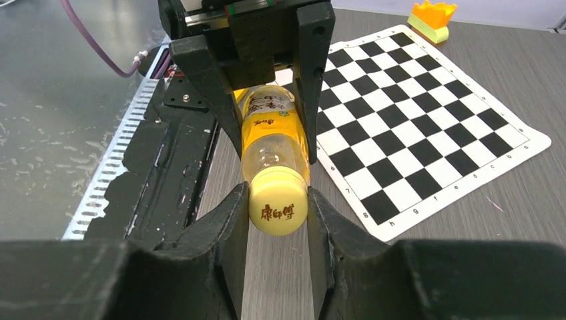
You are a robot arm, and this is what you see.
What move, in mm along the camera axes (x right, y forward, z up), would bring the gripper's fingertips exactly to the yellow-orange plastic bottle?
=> (-1, -5, 13)
